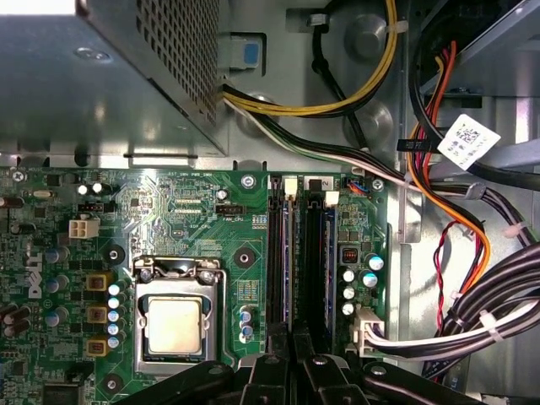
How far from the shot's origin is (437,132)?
120 millimetres

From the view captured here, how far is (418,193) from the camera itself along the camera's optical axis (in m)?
0.190

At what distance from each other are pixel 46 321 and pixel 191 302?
80mm

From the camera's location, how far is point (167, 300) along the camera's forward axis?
0.184 meters

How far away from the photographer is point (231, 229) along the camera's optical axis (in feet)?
0.623

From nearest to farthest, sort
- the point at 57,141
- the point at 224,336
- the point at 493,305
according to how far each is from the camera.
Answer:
the point at 493,305, the point at 57,141, the point at 224,336

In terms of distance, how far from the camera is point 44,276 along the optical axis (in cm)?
19.1

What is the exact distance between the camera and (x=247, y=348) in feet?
0.618

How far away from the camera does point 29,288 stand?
191 millimetres

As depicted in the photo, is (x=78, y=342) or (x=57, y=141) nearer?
(x=57, y=141)

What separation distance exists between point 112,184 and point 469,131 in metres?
0.175

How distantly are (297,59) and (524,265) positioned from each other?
0.505ft

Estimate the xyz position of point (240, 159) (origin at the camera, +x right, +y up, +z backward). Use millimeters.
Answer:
(-17, 27, -199)

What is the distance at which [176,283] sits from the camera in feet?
0.606

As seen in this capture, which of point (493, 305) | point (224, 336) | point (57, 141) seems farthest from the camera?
point (224, 336)

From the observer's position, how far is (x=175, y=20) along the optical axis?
0.094m

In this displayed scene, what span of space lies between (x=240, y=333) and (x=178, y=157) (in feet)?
0.349

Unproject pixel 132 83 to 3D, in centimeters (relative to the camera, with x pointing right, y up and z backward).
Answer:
(-3.1, 2.8, -7.6)

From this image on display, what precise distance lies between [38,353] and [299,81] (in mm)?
219

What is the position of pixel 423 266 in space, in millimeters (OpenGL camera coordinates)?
(91, -35, -196)

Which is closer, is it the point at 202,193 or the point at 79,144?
the point at 79,144
